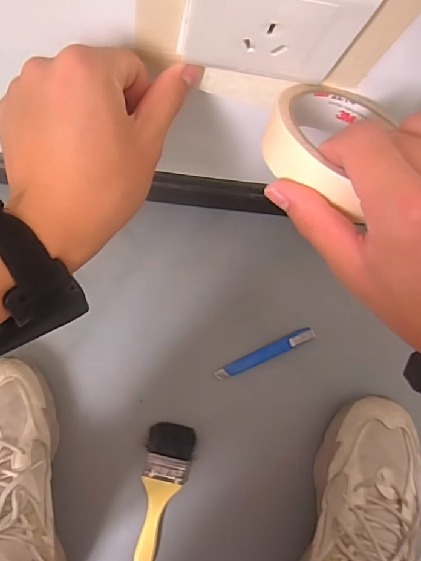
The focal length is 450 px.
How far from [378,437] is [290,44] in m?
0.414

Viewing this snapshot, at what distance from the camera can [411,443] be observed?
1.654 feet

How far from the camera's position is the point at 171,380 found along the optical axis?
537mm

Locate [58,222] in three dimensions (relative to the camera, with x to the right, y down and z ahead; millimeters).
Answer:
(-78, -30, 225)

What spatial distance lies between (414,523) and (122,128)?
0.476m

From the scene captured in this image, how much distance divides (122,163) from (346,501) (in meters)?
0.412

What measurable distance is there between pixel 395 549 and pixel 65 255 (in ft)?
1.399

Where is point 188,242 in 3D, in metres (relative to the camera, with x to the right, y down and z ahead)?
(-0.027, -0.046, 0.532)

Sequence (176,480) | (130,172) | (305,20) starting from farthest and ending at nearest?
(176,480) > (130,172) > (305,20)

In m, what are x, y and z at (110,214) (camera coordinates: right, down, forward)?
(-0.056, -0.037, 0.246)

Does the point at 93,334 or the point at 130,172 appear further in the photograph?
the point at 93,334

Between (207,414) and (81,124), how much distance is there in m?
0.400

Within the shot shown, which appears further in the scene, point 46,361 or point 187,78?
point 46,361

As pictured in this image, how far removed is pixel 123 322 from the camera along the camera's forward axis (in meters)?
0.540

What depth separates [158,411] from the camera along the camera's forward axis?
53.3 cm

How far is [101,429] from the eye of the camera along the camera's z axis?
529mm

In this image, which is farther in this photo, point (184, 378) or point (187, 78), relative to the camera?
point (184, 378)

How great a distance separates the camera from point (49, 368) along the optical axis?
20.80 inches

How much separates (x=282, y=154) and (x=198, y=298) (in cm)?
30.9

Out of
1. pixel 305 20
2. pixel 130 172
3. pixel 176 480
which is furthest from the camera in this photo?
pixel 176 480

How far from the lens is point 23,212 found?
22.6 cm

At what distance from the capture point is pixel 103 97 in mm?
223

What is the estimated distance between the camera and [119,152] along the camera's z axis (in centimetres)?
23.6
